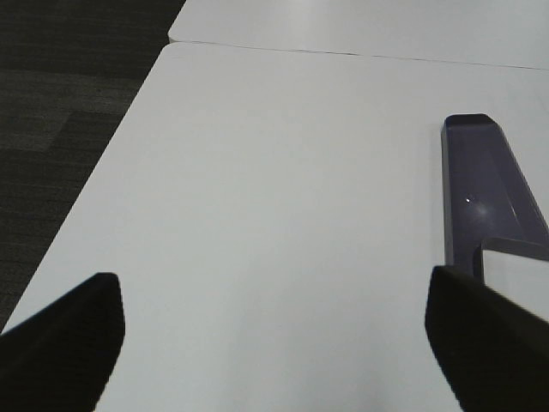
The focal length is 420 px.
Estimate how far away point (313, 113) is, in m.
0.58
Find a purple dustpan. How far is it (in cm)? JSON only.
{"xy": [485, 193], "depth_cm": 48.9}
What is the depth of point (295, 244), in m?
0.44
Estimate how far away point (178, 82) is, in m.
0.62
